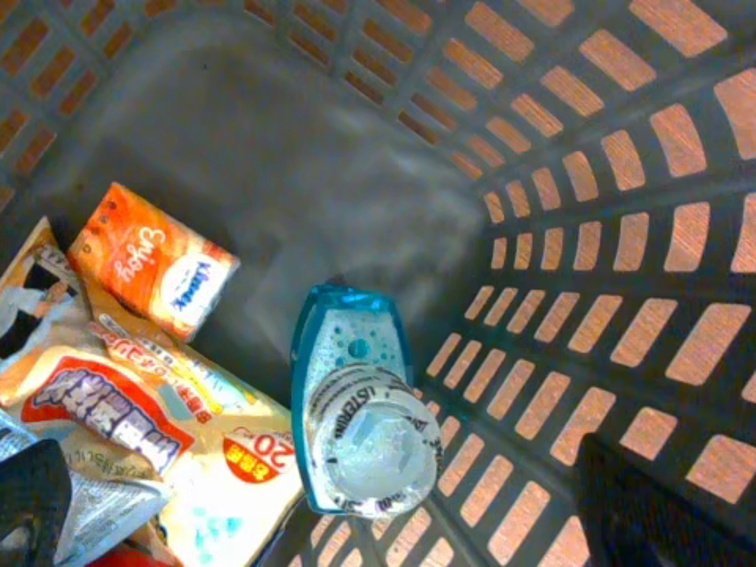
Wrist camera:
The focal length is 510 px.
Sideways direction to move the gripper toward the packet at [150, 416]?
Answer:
Left.
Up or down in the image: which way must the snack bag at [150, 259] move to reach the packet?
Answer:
Down.
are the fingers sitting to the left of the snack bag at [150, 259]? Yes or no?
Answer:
No.
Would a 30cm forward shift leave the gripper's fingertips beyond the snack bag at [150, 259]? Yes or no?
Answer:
Yes.
